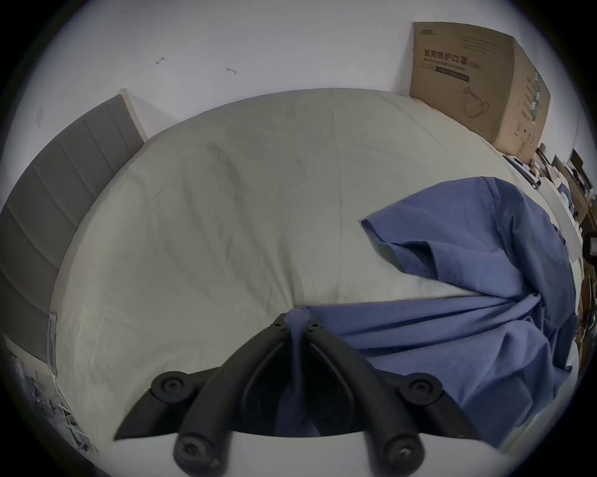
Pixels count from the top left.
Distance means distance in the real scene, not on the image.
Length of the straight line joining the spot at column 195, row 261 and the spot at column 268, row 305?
~3.2 inches
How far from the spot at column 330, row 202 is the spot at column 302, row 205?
1.1 inches
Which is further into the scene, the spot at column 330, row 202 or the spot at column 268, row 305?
Looks like the spot at column 330, row 202.
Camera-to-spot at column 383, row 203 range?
Close to 6.3 inches.
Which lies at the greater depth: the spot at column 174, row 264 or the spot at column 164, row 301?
The spot at column 174, row 264, by depth.
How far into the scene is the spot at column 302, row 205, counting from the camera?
That's 6.5 inches.
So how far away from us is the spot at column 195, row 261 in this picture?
About 5.6 inches from the camera.
